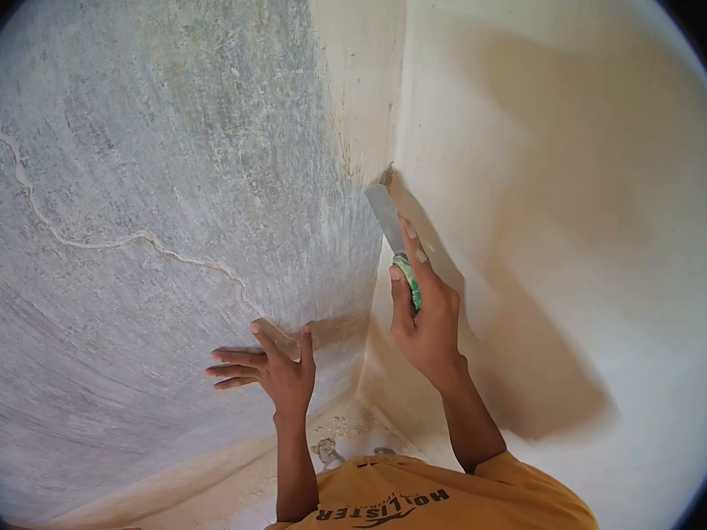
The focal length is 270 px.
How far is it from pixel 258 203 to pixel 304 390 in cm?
28.5

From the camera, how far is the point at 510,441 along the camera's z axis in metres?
0.350

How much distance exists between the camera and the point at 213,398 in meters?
0.352

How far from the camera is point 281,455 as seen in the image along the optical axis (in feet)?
1.129

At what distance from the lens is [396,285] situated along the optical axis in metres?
0.278

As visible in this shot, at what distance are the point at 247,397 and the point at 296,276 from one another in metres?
0.304

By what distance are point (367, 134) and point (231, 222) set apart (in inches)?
5.49

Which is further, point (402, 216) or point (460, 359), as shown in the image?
point (460, 359)

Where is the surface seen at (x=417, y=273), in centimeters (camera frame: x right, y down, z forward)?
(6.0, 0.8, 25.1)

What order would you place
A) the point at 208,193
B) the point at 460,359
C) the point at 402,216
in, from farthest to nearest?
the point at 460,359 > the point at 402,216 > the point at 208,193

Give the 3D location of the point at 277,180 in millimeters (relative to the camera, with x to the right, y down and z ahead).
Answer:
(-58, -66, 197)

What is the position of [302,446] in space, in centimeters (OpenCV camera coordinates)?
(-7.8, 28.7, 35.5)

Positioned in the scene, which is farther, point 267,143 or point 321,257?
point 321,257

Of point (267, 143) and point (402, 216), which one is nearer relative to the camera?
point (267, 143)

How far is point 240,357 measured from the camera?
0.307 metres

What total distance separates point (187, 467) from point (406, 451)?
3.884ft

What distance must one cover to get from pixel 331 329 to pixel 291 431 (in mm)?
196

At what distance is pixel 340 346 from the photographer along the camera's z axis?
1.941ft

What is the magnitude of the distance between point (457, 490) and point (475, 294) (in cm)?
24.7

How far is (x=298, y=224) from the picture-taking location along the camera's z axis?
246 mm

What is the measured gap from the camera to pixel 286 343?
1.289 ft

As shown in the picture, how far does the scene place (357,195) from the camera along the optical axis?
275 mm

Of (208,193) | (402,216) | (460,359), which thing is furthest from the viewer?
(460,359)
